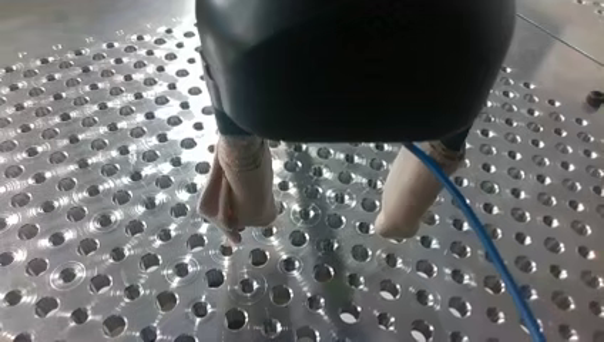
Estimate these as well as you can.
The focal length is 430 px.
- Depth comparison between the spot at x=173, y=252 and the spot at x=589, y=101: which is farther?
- the spot at x=589, y=101
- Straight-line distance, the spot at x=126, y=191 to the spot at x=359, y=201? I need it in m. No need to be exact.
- ~0.11 metres
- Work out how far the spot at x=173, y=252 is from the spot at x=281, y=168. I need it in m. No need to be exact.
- ~0.07 metres
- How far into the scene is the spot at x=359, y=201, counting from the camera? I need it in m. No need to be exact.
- ~0.21 metres
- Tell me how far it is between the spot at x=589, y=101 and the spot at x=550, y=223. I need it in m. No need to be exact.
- ~0.11 metres
